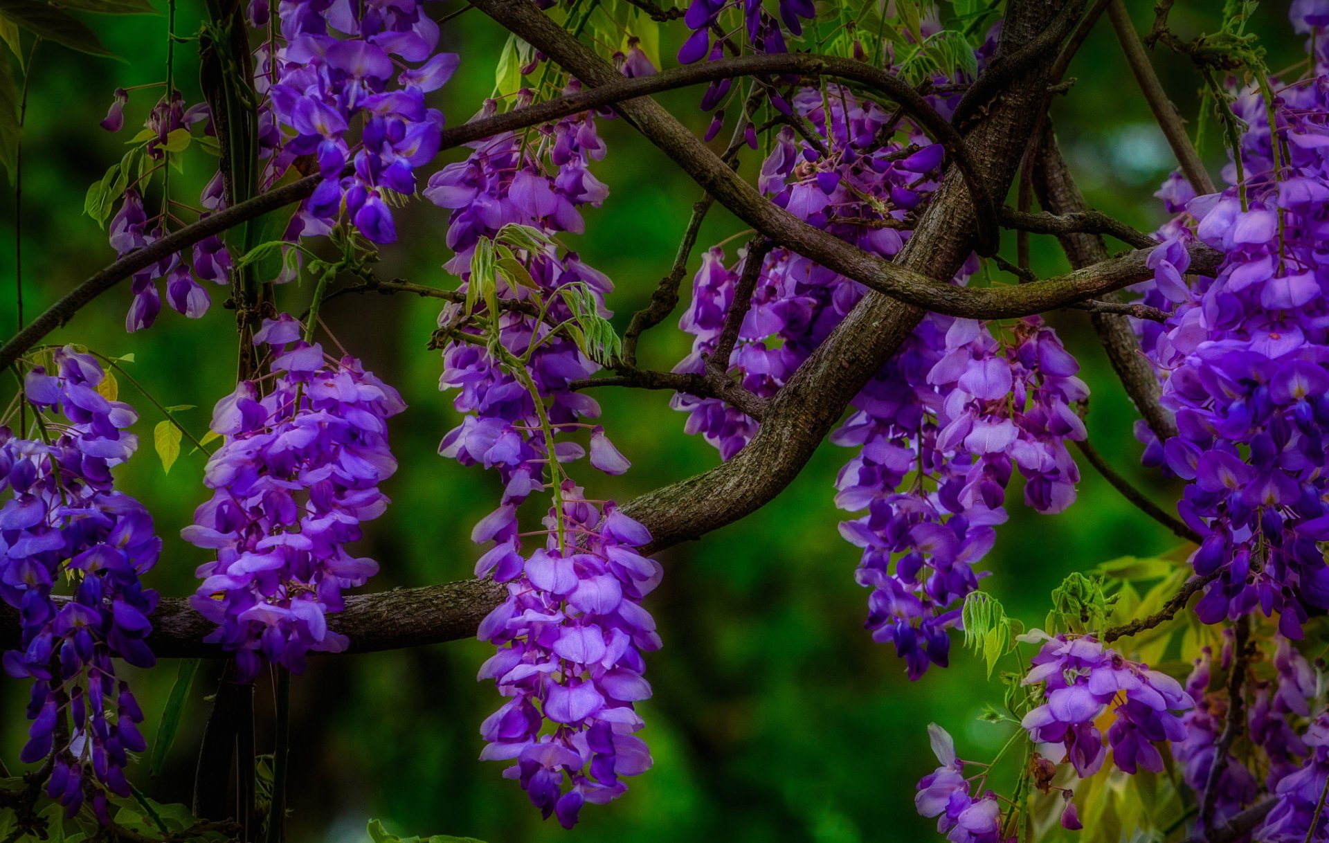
Of the small twig at (x=687, y=242) and the drooping flower chain at (x=290, y=500), the more remote from the camera is the small twig.
The 3D distance between the drooping flower chain at (x=290, y=500) and the tree branch at (x=1102, y=322) comes to 618 mm.
The estimated depth of the green leaf at (x=392, y=838) from the camera is 1101 mm.
Of point (x=1311, y=391) and point (x=868, y=207), the one nearer the lens is point (x=1311, y=391).
